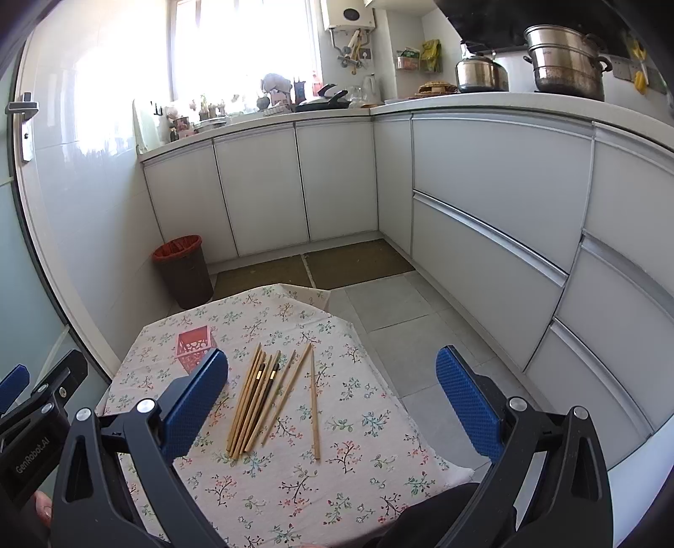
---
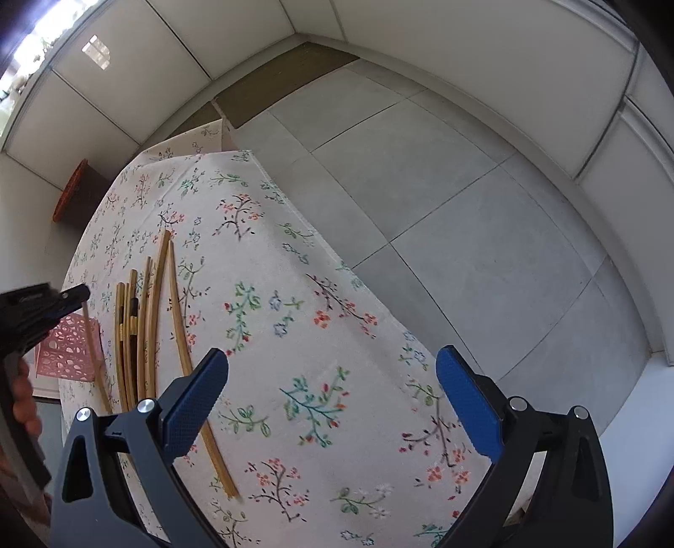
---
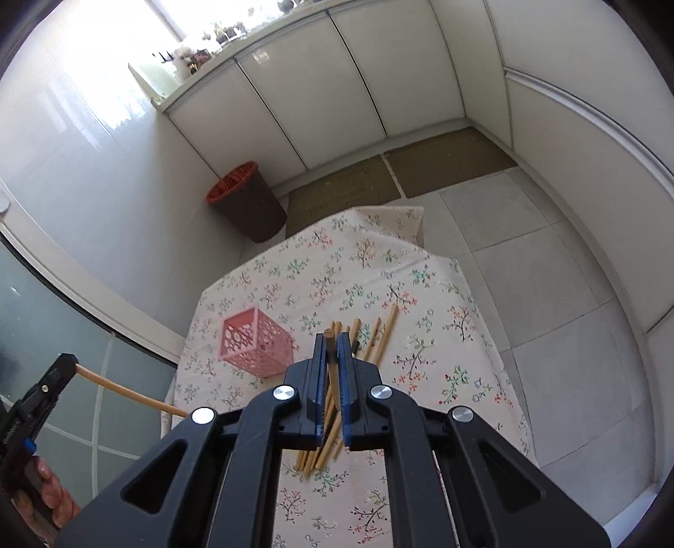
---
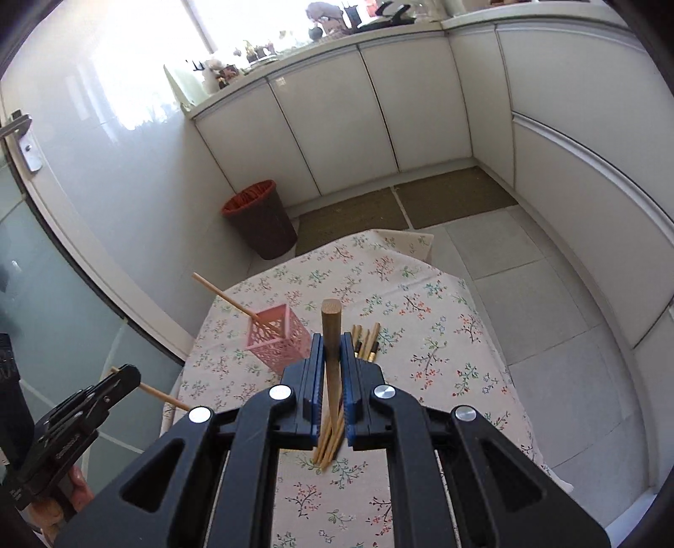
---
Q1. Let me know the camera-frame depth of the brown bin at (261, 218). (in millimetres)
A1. 1013 mm

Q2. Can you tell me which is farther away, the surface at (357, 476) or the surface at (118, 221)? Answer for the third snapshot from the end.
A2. the surface at (118, 221)

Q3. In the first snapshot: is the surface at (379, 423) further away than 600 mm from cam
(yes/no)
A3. no

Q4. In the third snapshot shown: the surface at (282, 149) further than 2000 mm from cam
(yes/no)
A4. no

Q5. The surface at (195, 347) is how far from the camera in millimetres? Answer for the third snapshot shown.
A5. 533 mm

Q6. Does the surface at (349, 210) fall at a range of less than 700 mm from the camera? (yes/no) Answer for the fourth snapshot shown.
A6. no

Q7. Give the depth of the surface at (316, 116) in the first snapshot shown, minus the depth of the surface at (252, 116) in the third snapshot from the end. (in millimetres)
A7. 389 mm

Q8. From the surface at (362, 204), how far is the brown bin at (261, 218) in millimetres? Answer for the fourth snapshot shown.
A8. 487 mm

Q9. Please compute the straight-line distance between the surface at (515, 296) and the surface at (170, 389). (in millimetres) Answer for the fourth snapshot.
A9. 949 mm

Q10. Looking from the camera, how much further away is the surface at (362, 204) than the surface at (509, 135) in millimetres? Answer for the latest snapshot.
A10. 550 mm

